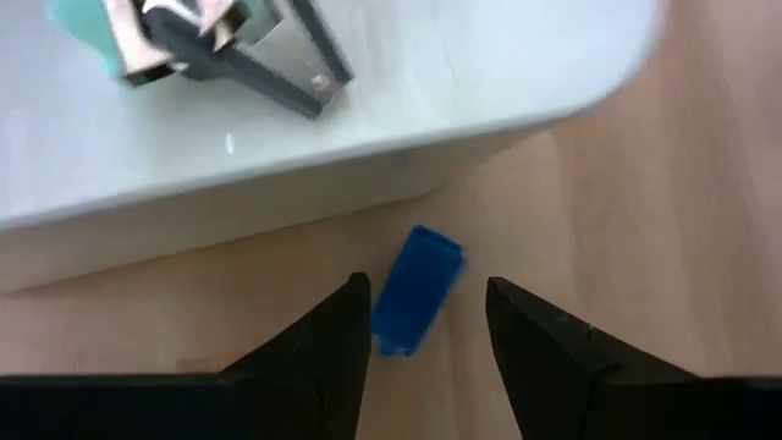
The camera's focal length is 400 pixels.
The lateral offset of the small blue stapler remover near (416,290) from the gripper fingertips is 0.3 centimetres left.
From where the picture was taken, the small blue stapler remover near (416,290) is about 13.7 centimetres away.
